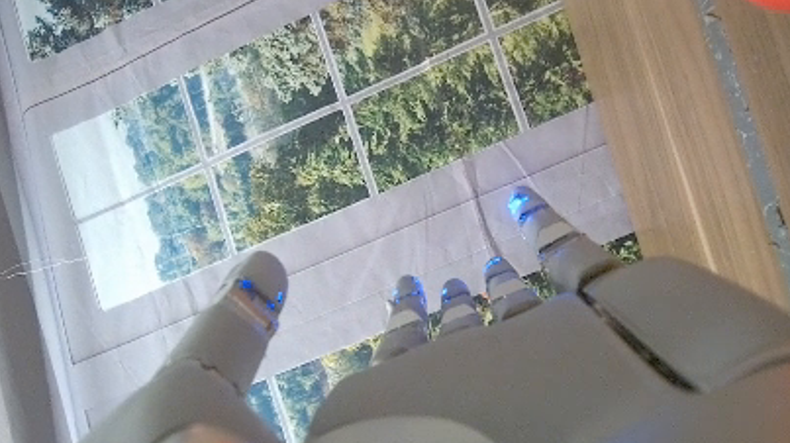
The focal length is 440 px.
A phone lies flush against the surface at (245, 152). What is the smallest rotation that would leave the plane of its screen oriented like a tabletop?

Roughly 90 degrees

